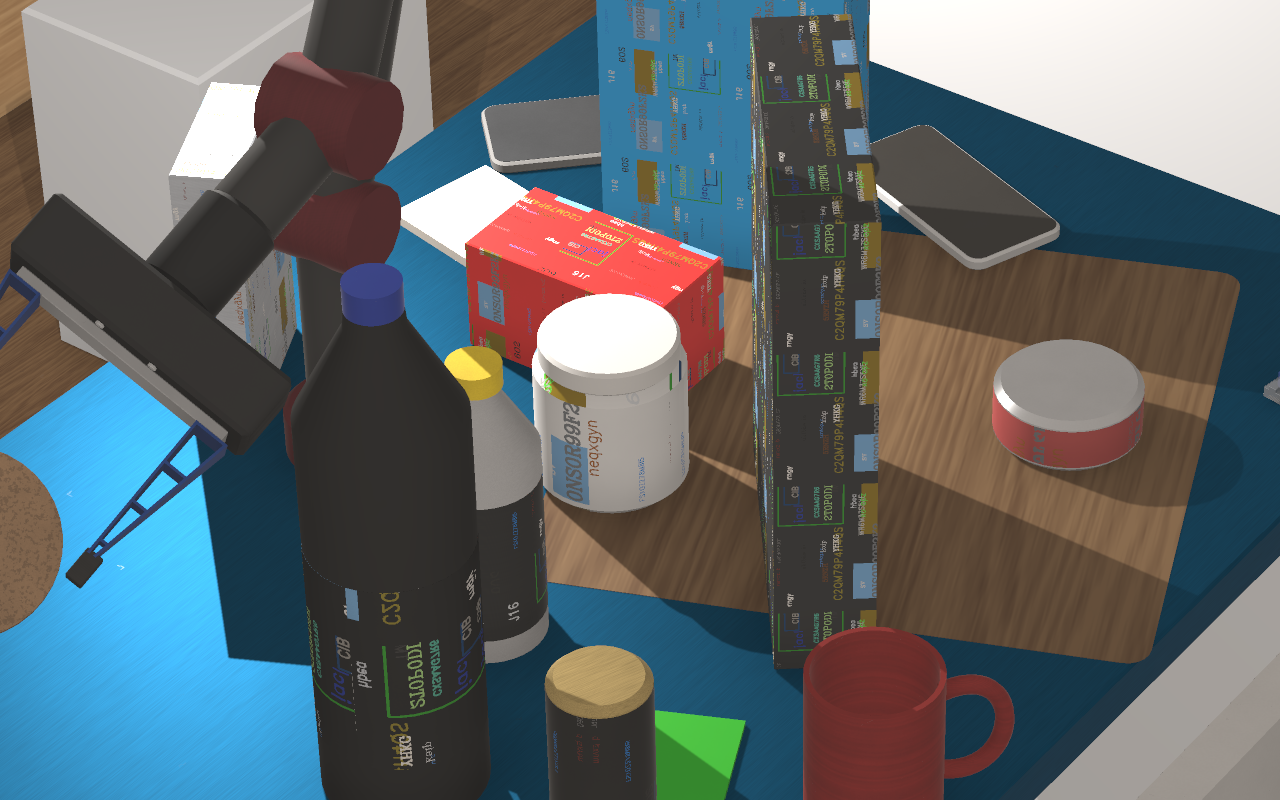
1. Distance from the spot at pixel (x=619, y=463) to the jar near (x=611, y=403)?
4 cm
2. Find the depth of the bottle near (x=391, y=557).
219 cm
3. What's the 3D distance the spot at pixel (x=878, y=749) to the spot at pixel (x=520, y=50)?
240 cm
4. Depth reading at the box near (x=584, y=261)?
256 cm
5. Depth of the jar near (x=611, y=403) from the viewer?
244 cm
6. is the spot at pixel (x=381, y=645) closer than 110 cm to the camera
Nope
